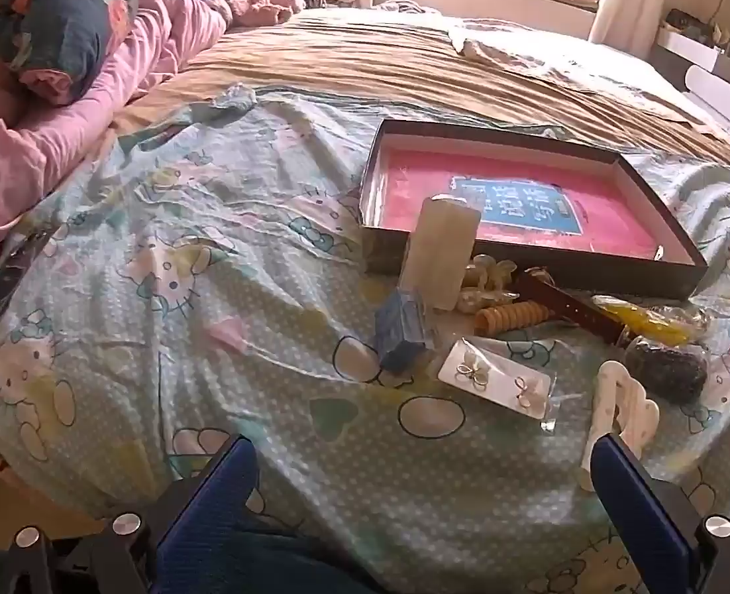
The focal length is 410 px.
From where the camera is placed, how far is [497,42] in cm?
103.3

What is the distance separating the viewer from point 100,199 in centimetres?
38.9

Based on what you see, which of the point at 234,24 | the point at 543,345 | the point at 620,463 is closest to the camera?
the point at 620,463

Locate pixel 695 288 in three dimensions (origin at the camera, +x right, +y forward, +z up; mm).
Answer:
(293, 277, 14)

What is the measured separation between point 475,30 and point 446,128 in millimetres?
1115

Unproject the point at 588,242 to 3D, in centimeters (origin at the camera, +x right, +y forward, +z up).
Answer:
(20.3, 33.2, 5.3)

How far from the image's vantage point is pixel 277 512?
200 millimetres

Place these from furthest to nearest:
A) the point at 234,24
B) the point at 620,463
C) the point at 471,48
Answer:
the point at 234,24, the point at 471,48, the point at 620,463

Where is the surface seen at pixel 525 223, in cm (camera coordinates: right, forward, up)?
(14.4, 34.8, 7.0)

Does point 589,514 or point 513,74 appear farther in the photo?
point 513,74

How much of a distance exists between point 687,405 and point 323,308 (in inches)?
10.29

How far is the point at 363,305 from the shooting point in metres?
0.275

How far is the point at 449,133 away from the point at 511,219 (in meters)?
0.149

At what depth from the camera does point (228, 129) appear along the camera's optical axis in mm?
519

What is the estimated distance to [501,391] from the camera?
0.692 ft

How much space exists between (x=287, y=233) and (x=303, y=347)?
11.6cm

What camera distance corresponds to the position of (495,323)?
0.820ft

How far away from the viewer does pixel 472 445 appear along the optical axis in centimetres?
20.1

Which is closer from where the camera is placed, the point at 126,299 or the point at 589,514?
the point at 589,514

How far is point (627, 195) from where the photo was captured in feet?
1.305

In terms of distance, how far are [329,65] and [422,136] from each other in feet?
1.479

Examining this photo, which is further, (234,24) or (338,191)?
(234,24)

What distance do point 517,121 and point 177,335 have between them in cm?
55.4
